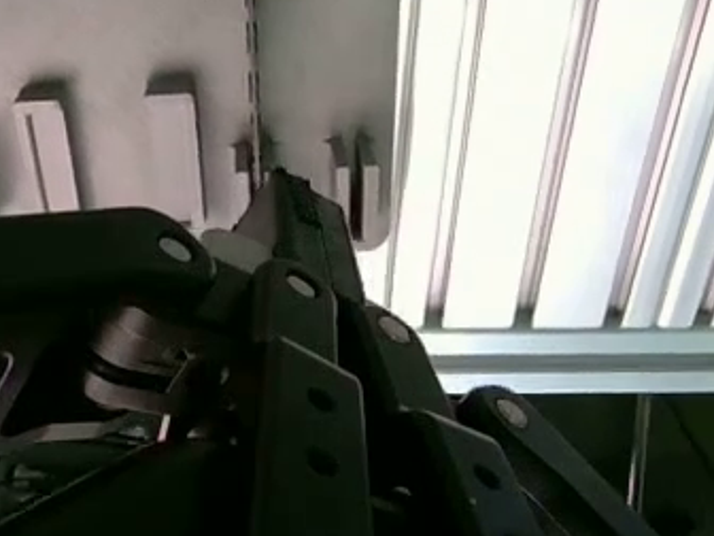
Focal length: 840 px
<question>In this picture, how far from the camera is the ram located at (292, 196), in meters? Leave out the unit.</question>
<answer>0.155</answer>
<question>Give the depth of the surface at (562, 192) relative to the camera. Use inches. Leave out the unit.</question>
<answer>13.8</answer>
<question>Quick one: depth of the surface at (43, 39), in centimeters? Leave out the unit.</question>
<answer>28.5</answer>
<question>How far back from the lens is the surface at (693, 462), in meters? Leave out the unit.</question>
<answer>1.413</answer>
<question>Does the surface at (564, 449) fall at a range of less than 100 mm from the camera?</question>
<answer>no</answer>
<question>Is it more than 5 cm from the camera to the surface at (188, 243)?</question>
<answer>yes</answer>
